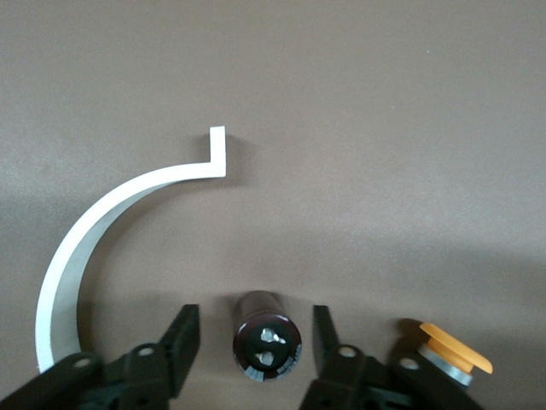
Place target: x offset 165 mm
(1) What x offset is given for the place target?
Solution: The x offset for the place target is 165 mm.
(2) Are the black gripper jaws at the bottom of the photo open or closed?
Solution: open
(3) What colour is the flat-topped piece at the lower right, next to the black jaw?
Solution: yellow-orange
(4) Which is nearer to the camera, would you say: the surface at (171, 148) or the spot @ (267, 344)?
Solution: the spot @ (267, 344)
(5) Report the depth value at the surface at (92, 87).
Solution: 0.177 m
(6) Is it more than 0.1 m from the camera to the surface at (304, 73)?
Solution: yep
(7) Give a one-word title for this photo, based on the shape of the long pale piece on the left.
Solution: Curve
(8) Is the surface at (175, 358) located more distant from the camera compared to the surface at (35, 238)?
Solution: nope
